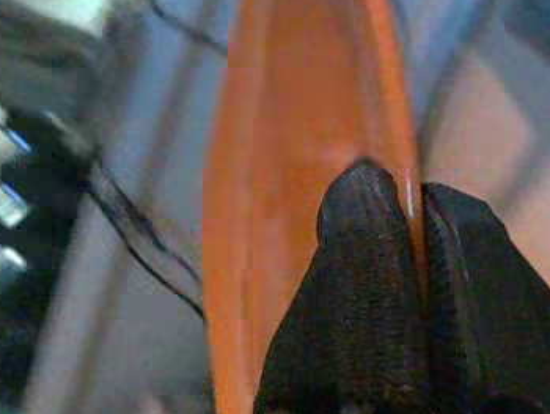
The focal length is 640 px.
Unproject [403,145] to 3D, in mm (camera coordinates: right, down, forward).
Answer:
(19, -9, 91)

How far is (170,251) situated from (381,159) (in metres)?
0.502

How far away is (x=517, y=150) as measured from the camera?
0.329 meters

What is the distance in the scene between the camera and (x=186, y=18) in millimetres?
484

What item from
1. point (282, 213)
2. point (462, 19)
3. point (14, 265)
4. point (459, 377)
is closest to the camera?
point (459, 377)

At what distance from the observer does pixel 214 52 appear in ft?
1.628

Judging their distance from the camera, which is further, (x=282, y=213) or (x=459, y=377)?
(x=282, y=213)

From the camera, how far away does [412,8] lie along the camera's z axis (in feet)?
1.575

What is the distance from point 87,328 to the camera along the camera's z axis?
2.098 ft

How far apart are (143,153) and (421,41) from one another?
0.800ft

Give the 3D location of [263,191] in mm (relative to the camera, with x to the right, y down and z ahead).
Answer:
(-3, -5, 192)

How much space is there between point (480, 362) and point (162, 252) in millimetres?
539

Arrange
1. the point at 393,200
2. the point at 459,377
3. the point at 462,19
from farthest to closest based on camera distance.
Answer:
the point at 462,19 → the point at 393,200 → the point at 459,377

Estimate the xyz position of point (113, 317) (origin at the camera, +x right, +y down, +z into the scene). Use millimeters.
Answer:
(-149, 102, 636)

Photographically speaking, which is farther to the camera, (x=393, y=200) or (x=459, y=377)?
(x=393, y=200)

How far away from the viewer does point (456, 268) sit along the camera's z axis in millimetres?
71

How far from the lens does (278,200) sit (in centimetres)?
18.1

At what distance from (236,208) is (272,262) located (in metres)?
0.037

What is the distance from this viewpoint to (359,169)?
3.55 inches

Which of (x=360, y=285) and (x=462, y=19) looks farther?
(x=462, y=19)

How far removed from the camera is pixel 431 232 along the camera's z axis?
0.079m

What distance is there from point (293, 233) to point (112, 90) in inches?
14.05

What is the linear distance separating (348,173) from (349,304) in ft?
0.086
